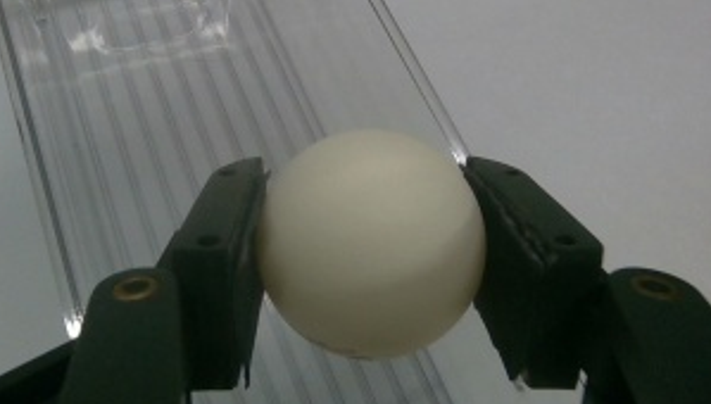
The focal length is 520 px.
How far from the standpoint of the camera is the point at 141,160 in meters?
0.187

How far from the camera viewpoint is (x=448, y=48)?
0.799 feet

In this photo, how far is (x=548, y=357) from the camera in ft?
0.254

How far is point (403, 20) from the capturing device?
24.3 centimetres

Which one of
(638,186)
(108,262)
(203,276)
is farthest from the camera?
(638,186)

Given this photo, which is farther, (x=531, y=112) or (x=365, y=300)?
(x=531, y=112)

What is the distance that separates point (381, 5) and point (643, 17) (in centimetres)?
14.9

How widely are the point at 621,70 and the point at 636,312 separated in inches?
9.33

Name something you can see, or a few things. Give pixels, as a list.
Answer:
- cream-white ball (369, 241)
- long clear plastic bin (167, 86)

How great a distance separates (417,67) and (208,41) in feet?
0.308

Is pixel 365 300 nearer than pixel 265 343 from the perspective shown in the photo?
Yes

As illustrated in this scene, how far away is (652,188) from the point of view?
24.4 centimetres

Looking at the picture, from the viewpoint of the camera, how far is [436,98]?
9.13 inches

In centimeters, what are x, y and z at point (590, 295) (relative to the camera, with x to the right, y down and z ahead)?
(3.2, 1.3, 7.4)

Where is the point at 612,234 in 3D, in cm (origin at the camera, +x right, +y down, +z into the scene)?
(10.8, 1.3, 22.9)

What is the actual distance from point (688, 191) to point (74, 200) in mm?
262

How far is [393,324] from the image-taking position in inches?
3.13

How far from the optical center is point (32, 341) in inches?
6.26
